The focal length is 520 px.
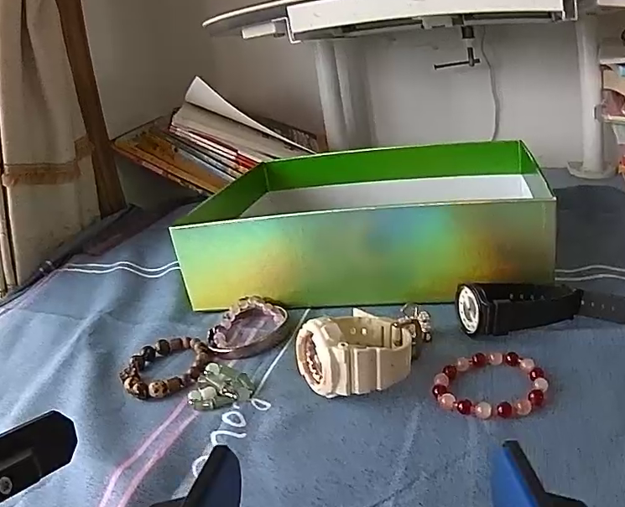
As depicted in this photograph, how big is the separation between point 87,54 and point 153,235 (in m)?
0.284

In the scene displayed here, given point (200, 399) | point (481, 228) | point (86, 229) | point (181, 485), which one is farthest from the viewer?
point (86, 229)

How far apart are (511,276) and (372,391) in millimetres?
127

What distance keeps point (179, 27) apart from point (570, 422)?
0.813 meters

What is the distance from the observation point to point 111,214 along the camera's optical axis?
2.260ft

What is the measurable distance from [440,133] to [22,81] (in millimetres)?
571

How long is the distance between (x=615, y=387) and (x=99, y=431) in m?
0.295

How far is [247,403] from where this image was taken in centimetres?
28.5

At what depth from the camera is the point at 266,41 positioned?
2.487 ft

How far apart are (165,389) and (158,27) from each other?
0.701 m

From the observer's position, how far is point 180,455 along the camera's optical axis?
9.86 inches

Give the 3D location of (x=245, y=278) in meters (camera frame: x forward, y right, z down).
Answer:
(0.382, -0.050, 0.018)

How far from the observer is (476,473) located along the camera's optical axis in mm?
203

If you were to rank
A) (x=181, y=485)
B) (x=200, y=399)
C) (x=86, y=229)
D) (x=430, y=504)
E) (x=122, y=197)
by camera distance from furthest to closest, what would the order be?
1. (x=122, y=197)
2. (x=86, y=229)
3. (x=200, y=399)
4. (x=181, y=485)
5. (x=430, y=504)

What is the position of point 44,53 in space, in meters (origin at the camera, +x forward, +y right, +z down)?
(0.538, -0.329, -0.252)

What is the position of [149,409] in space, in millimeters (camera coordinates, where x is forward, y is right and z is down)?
(297, -102, 93)

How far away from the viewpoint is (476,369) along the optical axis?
0.274 m

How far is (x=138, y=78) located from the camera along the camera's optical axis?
30.16 inches

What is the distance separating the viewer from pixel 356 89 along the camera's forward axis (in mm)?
738

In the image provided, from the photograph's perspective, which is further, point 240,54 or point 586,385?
point 240,54

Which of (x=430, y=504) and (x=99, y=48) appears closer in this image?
(x=430, y=504)

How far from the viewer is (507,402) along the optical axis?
0.775 ft
